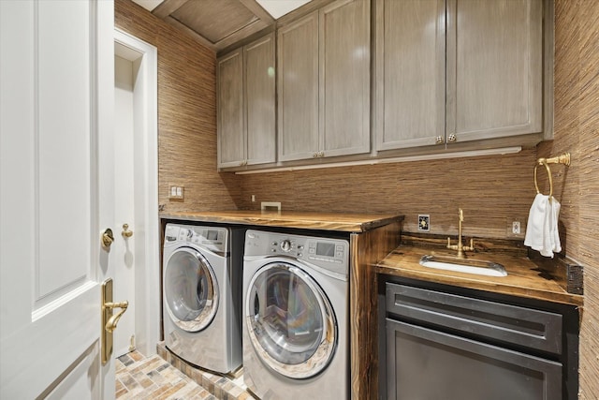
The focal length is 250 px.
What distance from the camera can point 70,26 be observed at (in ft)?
1.85

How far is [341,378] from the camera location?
121 cm

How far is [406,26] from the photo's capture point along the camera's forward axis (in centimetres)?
155

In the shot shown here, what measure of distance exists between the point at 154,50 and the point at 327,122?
152cm

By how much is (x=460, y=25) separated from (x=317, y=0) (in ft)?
3.32

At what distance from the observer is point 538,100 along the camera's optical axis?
124 cm

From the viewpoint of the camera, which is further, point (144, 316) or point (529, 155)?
point (144, 316)

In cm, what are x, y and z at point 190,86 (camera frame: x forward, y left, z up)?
(233, 100, 103)

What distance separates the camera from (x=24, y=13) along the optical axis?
1.44 ft

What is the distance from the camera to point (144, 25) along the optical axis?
1998mm

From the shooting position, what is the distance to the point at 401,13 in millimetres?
1562

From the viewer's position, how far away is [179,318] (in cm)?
191

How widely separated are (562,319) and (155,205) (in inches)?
96.8

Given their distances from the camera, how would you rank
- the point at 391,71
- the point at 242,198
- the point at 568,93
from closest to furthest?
the point at 568,93, the point at 391,71, the point at 242,198

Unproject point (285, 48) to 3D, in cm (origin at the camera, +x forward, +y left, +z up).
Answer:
(206, 11, 122)

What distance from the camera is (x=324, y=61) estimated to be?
187 centimetres

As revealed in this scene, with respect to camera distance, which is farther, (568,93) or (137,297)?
(137,297)

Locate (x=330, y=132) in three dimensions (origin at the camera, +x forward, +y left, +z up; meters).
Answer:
(1.85, -0.23, 0.49)

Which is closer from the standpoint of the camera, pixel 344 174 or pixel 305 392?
pixel 305 392

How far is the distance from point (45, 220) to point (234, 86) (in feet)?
7.26

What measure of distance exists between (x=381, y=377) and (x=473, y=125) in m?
1.41

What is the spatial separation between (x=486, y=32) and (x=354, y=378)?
6.13 feet

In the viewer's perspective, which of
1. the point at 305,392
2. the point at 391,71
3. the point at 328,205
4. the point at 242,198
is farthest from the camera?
the point at 242,198
